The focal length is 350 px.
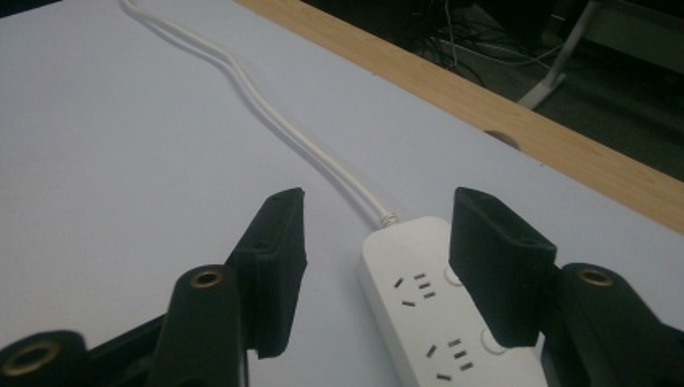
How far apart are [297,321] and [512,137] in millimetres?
292

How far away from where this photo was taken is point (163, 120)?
1.091 ft

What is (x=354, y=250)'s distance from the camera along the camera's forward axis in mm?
259

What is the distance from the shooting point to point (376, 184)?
0.974 ft

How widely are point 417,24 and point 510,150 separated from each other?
1500mm

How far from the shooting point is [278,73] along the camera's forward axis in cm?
38.5

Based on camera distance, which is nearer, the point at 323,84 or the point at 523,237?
the point at 523,237

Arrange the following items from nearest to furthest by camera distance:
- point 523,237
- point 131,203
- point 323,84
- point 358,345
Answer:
point 523,237
point 358,345
point 131,203
point 323,84

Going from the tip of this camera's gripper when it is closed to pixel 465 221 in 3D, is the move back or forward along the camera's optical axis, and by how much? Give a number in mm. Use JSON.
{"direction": "back", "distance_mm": 20}

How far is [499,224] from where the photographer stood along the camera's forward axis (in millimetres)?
80

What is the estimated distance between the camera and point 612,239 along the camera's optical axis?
277mm

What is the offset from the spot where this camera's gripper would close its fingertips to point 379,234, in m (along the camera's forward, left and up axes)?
(0.119, -0.016, -0.021)

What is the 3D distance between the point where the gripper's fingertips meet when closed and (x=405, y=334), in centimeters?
11.1

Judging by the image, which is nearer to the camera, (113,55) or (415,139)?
(415,139)

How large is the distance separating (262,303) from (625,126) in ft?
5.78

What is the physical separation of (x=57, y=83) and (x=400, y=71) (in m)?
0.37

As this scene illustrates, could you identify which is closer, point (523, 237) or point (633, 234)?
point (523, 237)

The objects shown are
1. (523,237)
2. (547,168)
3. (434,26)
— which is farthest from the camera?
(434,26)

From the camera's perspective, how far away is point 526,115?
39.6cm

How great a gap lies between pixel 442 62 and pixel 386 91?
138.2 centimetres

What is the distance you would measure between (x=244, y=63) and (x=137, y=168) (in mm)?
171

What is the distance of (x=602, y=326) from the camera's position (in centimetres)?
5.5

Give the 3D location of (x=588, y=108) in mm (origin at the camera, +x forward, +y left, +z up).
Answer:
(1439, -1020, 349)

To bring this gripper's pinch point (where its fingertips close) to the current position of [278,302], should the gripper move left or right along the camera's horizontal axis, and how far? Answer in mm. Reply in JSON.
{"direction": "left", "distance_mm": 22}

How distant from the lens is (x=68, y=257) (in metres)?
0.24

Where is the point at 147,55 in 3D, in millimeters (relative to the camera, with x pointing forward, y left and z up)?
(395, 220, 156)

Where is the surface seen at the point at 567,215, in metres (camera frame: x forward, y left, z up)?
(0.289, -0.187, -0.018)
